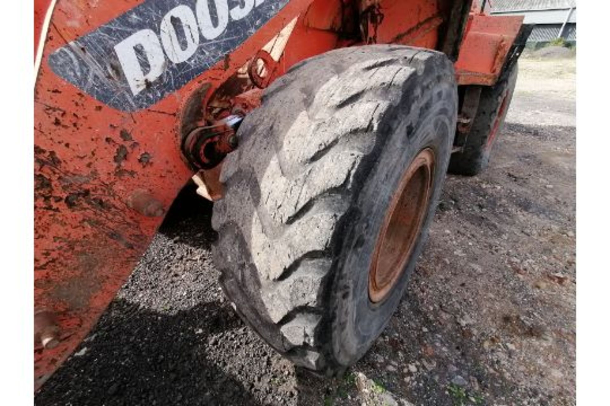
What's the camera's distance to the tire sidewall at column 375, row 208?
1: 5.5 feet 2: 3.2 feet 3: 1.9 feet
1: 5.5 feet
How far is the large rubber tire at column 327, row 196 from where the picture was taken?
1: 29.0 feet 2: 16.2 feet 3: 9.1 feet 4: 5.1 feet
4: 5.1 feet
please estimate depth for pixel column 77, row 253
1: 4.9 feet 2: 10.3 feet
1: 4.9 feet
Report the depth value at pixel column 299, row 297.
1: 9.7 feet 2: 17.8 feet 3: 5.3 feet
3: 5.3 feet
